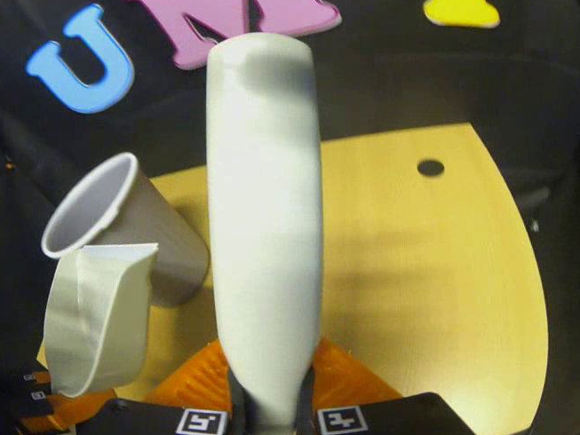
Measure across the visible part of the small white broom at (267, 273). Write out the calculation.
Actual size: about 3.5 cm
Edges: (212, 276), (322, 271)
Size in pixels = sqrt((322 - 212)^2 + (276 - 271)^2) = 110 px
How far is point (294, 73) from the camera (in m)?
0.077
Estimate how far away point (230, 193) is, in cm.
8.4
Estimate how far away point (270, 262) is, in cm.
8.5
